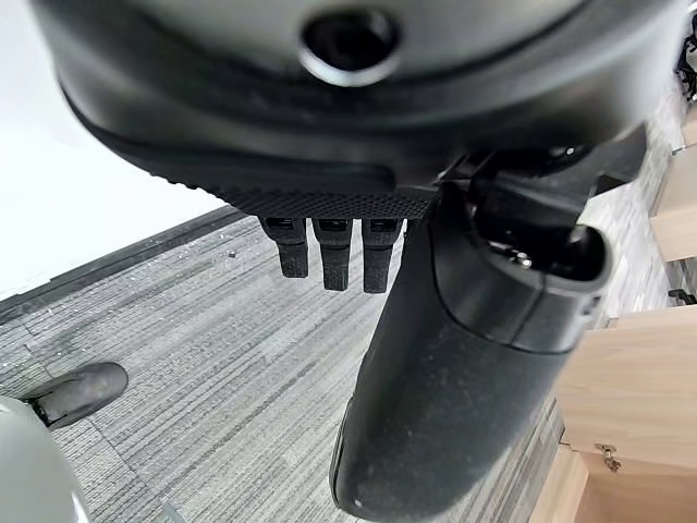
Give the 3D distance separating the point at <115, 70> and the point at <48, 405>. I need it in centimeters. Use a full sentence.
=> The 3D distance between the point at <115, 70> and the point at <48, 405> comes to 59.6 cm.
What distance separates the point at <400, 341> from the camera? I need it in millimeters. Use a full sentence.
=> The point at <400, 341> has a depth from the camera of 69 mm.
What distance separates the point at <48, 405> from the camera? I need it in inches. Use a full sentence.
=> The range from the camera to the point at <48, 405> is 17.4 in.
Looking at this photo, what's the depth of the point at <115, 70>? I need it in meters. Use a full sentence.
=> The distance from the camera to the point at <115, 70> is 0.042 m.
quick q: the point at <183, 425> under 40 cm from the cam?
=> No
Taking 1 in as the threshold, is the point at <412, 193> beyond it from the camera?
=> Yes
